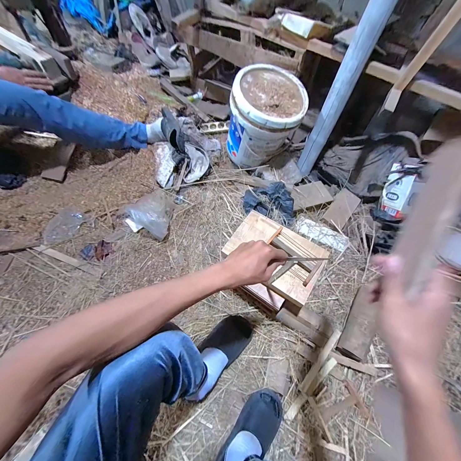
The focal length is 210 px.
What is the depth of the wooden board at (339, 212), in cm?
100.0
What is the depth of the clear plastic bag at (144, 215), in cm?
84.7
